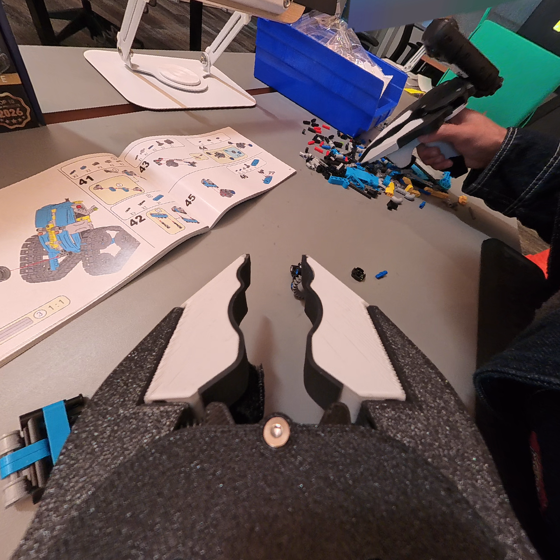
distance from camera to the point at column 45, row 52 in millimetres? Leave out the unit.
319
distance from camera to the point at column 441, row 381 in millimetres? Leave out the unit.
66
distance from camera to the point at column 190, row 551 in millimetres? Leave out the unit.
37
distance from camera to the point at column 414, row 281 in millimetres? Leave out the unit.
287
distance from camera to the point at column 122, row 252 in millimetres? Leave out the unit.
184
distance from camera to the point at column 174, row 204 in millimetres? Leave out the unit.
228
